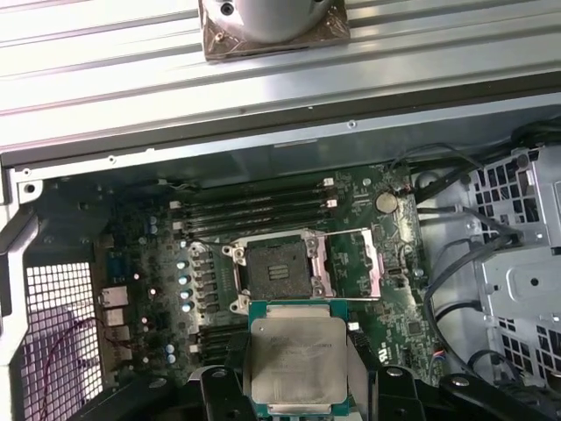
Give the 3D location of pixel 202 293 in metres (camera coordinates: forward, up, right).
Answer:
(0.338, -0.077, -0.074)

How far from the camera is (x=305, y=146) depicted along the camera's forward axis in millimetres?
250

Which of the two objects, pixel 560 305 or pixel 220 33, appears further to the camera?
pixel 220 33

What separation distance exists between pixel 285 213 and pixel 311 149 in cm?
9.4

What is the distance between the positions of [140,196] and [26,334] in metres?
0.15

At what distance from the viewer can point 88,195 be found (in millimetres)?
267

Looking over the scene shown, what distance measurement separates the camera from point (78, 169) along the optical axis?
19.7cm

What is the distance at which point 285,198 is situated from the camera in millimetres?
342

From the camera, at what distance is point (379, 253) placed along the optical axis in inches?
13.29

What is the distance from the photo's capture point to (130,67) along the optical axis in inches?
15.09

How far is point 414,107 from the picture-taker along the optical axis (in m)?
0.20

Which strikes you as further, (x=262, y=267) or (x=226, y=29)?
(x=226, y=29)

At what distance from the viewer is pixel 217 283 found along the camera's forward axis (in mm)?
337

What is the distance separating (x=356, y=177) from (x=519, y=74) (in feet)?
0.70

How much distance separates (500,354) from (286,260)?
0.728 feet

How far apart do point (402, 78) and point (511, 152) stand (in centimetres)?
14.1

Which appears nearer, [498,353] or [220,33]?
[498,353]

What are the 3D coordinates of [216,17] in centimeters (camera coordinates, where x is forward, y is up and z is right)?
(35.8, 20.5, -6.4)

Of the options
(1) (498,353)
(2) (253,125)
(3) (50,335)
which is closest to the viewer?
(2) (253,125)

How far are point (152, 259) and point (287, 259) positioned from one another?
13.3 cm

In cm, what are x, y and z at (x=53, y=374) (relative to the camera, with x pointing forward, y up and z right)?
(24.1, -11.2, -15.8)

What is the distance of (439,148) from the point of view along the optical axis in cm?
32.6

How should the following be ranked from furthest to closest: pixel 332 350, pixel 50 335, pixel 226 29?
pixel 226 29 → pixel 50 335 → pixel 332 350
